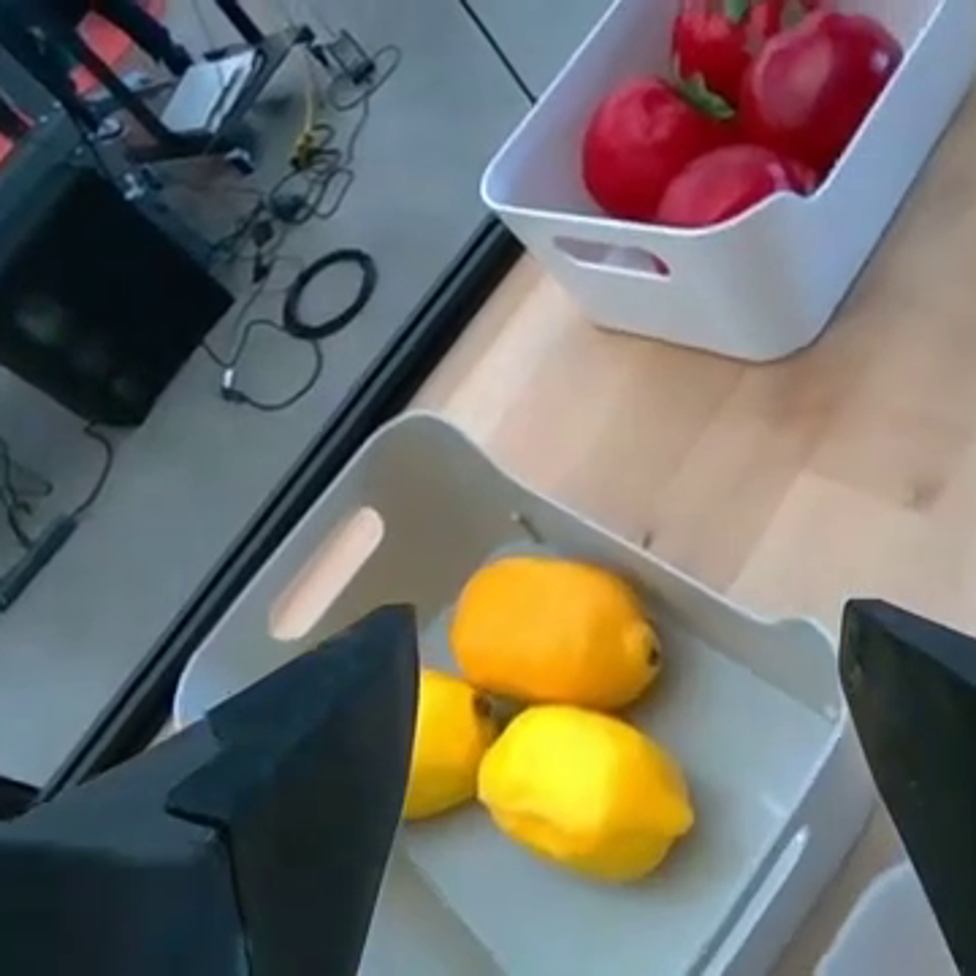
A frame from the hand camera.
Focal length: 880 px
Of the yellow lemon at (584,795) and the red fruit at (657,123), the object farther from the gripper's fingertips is the red fruit.
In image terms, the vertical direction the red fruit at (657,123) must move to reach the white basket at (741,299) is down.
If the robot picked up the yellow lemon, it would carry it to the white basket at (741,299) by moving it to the right in the frame.
